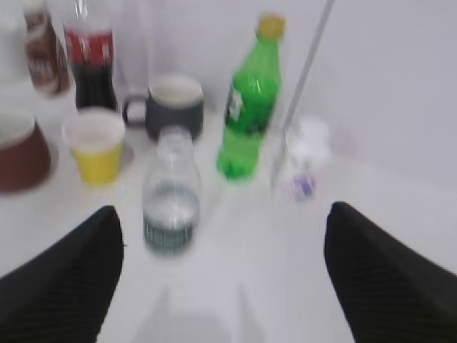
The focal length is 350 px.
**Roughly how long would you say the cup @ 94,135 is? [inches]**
The estimate for the length of the cup @ 94,135 is 3.8 in.

